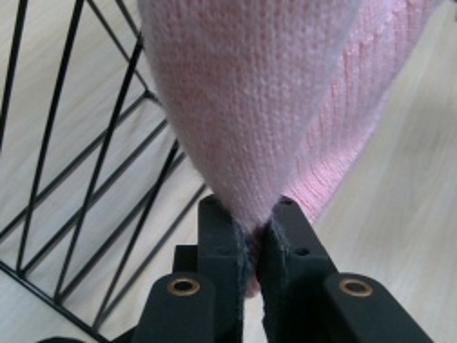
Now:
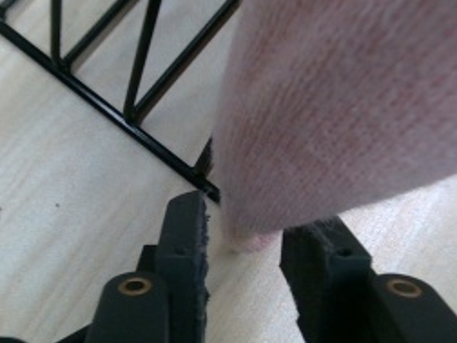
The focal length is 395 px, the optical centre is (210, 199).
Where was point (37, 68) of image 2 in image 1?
[41, 301]
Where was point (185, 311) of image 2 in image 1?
on the gripper
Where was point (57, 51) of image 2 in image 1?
[55, 294]
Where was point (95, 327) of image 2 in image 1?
on the gripper
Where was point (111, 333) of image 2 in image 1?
on the gripper
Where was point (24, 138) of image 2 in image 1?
out of view
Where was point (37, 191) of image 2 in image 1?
out of view
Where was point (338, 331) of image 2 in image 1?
on the gripper
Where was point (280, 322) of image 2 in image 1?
out of view
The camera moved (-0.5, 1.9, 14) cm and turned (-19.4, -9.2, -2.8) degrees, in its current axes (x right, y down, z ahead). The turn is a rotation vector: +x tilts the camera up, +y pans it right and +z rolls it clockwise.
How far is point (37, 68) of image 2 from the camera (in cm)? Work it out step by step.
In image 1: (41, 301)
Lens distortion: small
With the camera's turn undone = (41, 301) rotated by (19.4, 9.2, 2.8) degrees = (114, 157)
Shift in y = 157 − 68 = 89 px
Pixels from centre = 157 − 199 = -42 px
Depth = (focal length × move down − pixels from centre × move ahead) / shift = (395 × 1.9 − (-42) × 14) / 89 = (750.5 − (-588)) / 89 = 1338.5 / 89 = 15.0 cm
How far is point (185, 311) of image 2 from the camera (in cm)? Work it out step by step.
In image 1: it moves with the camera, so can't triangulate
Estimated depth ≈ 8.0 cm
